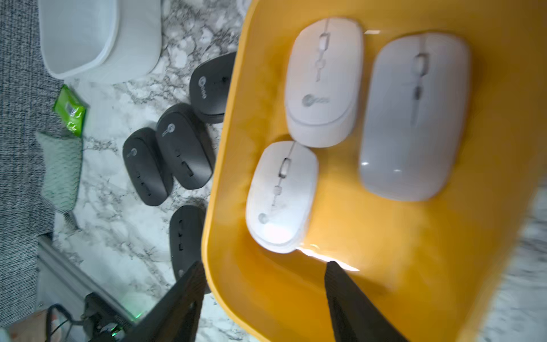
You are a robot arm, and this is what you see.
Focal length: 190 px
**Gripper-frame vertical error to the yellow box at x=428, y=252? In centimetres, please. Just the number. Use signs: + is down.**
2.7

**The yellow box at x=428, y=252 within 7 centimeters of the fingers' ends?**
No

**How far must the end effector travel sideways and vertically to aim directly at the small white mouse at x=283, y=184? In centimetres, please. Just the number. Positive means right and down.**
[1.3, -0.1]

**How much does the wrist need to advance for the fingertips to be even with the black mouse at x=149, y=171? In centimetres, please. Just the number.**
14.8

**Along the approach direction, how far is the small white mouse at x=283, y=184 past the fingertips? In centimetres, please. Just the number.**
8.0

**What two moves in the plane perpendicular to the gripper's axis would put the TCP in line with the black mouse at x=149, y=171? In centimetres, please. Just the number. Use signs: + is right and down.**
[-14.9, 2.4]

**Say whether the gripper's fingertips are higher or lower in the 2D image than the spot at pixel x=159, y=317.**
Higher

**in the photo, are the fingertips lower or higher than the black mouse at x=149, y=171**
Lower

